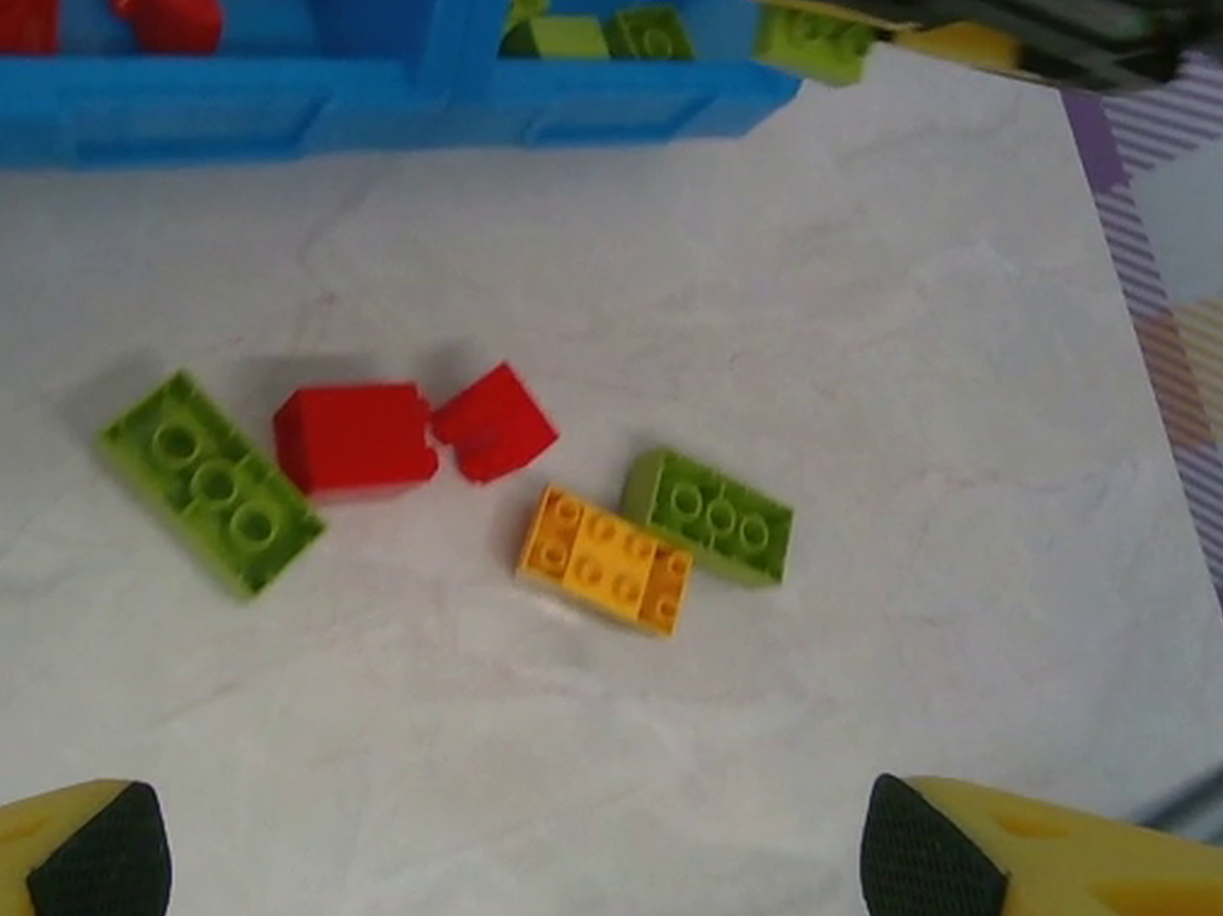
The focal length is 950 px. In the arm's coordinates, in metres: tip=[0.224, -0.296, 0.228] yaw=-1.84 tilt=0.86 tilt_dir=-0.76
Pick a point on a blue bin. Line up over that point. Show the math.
Blue bin: at (379, 30)
Going straight down, the gripper lands at: (157, 774)
Offset right in the image ≈ 0.038 m
Offset up in the image ≈ 0.226 m
Image right, in the arm's axes = (cos(yaw), sin(yaw)) = (cos(-1.84), sin(-1.84)) = (-0.266, -0.964)
Image up, in the arm's axes = (-sin(yaw), cos(yaw)) = (0.964, -0.266)
Move = offset right × image right + offset up × image up = 0.038 × (-0.266, -0.964) + 0.226 × (0.964, -0.266) = (0.208, -0.097) m
New position = tip + move = (0.224, -0.296) + (0.208, -0.097) = (0.432, -0.393) m
Distance to move = √(0.208² + (-0.097)²) = 0.230 m
Lined up before the move (within 0.02 m)? 0.230 ≥ 0.02, so no
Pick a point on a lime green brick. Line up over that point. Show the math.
Lime green brick: at (238, 510)
Going straight down, the gripper lands at: (157, 774)
Offset right in the image ≈ 0.013 m
Offset up in the image ≈ 0.074 m
Image right, in the arm's axes = (cos(yaw), sin(yaw)) = (cos(-1.84), sin(-1.84)) = (-0.266, -0.964)
Image up, in the arm's axes = (-sin(yaw), cos(yaw)) = (0.964, -0.266)
Move = offset right × image right + offset up × image up = 0.013 × (-0.266, -0.964) + 0.074 × (0.964, -0.266) = (0.068, -0.032) m
New position = tip + move = (0.224, -0.296) + (0.068, -0.032) = (0.292, -0.328) m
Distance to move = √(0.068² + (-0.032)²) = 0.075 m
Lined up before the move (within 0.02 m)? 0.075 ≥ 0.02, so no
